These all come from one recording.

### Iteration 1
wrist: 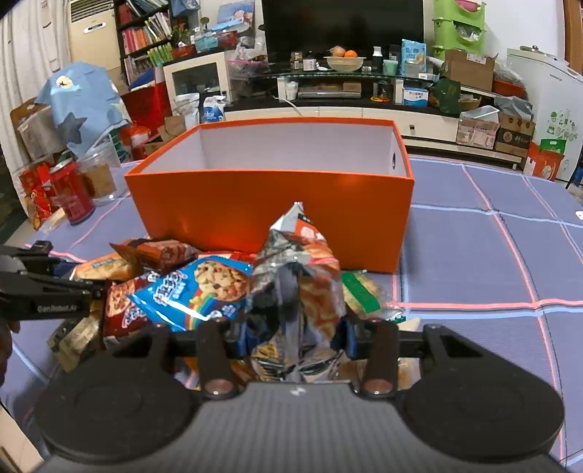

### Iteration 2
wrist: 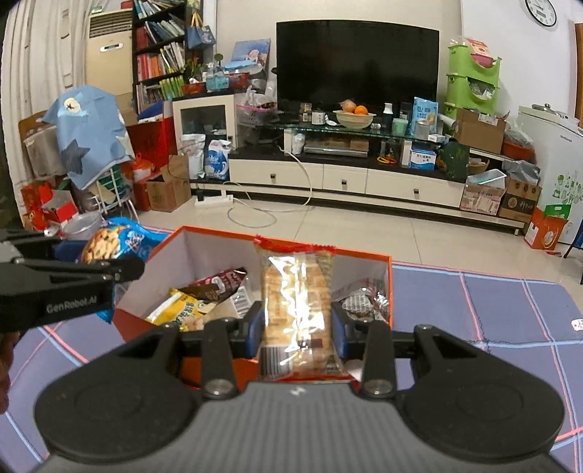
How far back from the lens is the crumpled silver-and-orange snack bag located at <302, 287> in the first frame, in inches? 4
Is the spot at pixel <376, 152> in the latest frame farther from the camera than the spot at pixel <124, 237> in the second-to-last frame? yes

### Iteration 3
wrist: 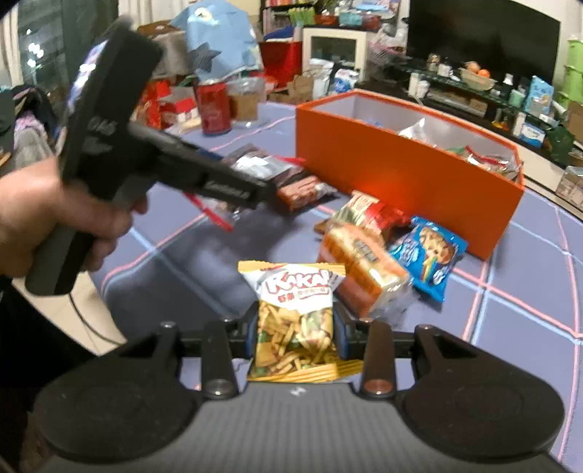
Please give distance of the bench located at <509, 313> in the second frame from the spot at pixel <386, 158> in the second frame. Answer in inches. 51
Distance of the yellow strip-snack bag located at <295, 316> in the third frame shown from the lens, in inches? 5
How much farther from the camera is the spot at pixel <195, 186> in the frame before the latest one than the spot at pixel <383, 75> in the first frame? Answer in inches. 16
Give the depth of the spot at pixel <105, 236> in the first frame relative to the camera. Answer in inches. 13
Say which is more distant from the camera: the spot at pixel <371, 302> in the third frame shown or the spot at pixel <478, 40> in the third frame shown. spot at pixel <478, 40> in the third frame shown
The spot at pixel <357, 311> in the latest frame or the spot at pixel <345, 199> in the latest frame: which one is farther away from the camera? spot at pixel <345, 199> in the latest frame
